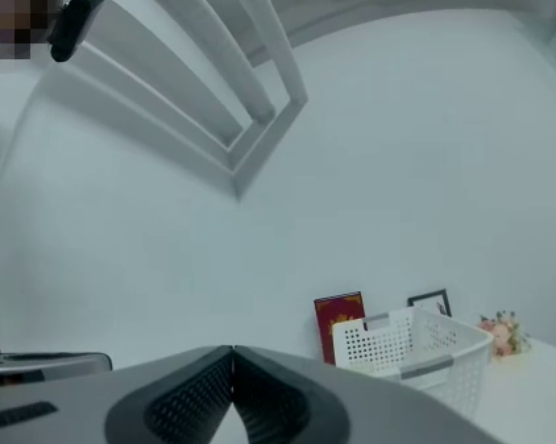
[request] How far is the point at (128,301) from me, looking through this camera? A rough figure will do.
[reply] 13 inches.
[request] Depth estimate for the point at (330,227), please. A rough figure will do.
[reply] Somewhere near 34 inches.
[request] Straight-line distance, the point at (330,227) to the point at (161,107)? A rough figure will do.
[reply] About 33 inches apart.
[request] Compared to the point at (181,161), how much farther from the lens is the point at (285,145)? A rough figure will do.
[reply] 13 inches farther.
